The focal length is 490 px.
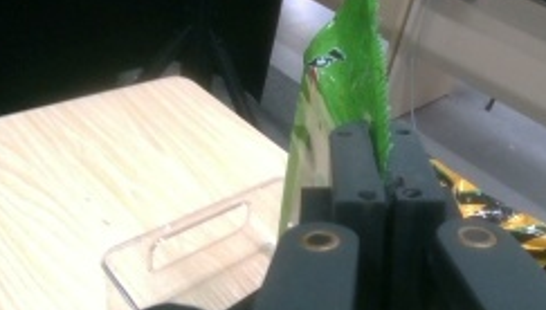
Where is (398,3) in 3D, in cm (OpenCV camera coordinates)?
(40.9, -49.3, 153.3)

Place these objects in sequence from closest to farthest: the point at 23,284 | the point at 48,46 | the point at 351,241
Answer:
1. the point at 351,241
2. the point at 23,284
3. the point at 48,46

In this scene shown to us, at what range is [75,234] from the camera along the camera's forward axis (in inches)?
16.35

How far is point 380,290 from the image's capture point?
0.266 ft

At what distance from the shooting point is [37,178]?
0.46m

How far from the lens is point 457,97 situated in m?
2.07

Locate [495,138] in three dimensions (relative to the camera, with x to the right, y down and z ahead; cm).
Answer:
(88.5, -6.6, 186.2)

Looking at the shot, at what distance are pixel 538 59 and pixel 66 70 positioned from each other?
129.6cm

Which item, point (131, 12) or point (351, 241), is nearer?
point (351, 241)

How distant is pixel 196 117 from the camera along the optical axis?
1.866 ft

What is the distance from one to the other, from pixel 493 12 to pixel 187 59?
0.94m

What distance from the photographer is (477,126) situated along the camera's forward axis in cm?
190.1

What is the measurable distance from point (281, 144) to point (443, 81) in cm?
82.1

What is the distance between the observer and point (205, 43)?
4.999 ft

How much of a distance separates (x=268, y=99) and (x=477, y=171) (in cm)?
79.1

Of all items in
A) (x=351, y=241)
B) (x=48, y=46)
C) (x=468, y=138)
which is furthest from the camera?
(x=468, y=138)

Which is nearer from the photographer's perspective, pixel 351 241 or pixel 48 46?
pixel 351 241

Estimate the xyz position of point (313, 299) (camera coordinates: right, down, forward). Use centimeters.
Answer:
(0.5, 1.7, 5.9)

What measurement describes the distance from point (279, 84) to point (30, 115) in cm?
141.9

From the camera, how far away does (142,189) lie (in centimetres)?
46.6

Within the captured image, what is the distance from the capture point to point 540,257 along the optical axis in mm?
212

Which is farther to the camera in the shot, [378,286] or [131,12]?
[131,12]

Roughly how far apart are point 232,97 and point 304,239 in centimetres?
148.1
